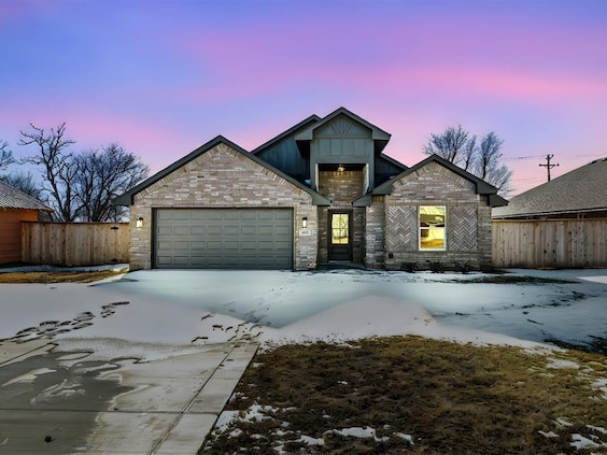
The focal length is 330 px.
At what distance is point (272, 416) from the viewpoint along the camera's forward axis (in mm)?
2964

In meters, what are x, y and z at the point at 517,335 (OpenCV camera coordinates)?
(3.46, 1.74, 5.30)

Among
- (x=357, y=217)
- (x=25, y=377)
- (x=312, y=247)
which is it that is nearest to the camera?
(x=25, y=377)

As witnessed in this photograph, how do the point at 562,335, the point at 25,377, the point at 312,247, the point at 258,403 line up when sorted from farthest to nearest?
1. the point at 312,247
2. the point at 562,335
3. the point at 25,377
4. the point at 258,403

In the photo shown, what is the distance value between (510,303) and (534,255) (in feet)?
28.2

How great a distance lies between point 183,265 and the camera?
13.7 metres

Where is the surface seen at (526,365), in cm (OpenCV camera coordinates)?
(279, 172, 408)

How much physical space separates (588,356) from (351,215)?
12.3 meters

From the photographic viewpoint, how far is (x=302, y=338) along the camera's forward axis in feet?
17.3

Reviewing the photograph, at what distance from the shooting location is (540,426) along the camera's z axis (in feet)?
8.99

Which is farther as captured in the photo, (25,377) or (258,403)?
(25,377)

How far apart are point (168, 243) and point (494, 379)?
1281 centimetres

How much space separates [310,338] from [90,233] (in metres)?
15.1

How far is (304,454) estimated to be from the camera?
2.42 m

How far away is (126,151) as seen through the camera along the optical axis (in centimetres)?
3642

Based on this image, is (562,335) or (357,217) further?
(357,217)

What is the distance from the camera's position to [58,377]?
389cm

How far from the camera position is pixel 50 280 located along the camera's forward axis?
11.1m

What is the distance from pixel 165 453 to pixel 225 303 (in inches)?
202

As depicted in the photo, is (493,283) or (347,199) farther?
(347,199)

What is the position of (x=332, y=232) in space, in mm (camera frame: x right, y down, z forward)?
(1433, 260, 16530)

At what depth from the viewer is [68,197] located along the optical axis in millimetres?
32900

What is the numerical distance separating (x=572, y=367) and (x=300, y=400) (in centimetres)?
343
